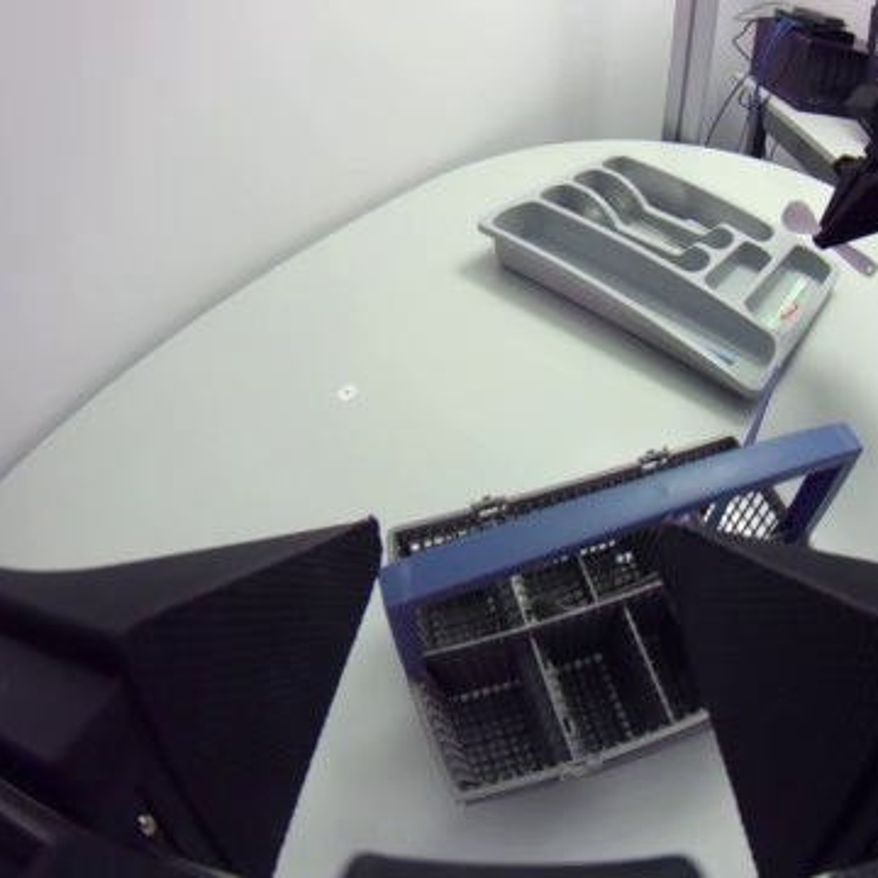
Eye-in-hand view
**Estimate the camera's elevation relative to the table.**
383 millimetres

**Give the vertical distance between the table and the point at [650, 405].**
0 millimetres

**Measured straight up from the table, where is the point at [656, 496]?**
216 millimetres

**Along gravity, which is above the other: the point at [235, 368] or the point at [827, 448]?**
the point at [827, 448]

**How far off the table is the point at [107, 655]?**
338 millimetres

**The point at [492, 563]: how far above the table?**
213 millimetres

